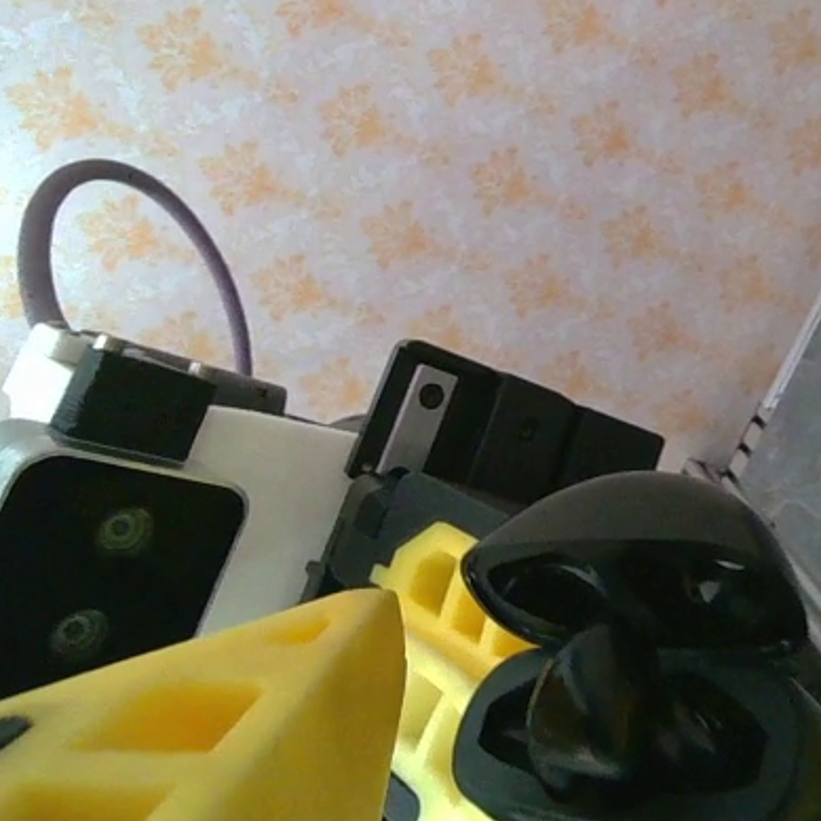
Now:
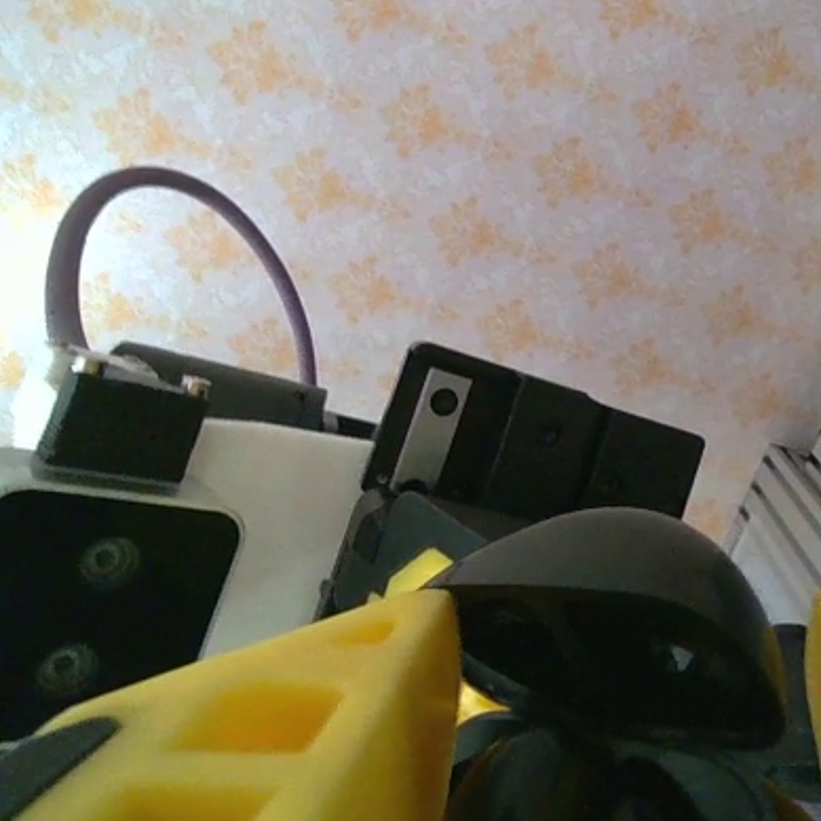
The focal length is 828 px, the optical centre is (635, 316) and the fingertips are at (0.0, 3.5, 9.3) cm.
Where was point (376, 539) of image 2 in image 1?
[379, 516]
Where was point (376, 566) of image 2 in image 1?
[380, 541]
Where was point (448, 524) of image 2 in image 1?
[458, 499]
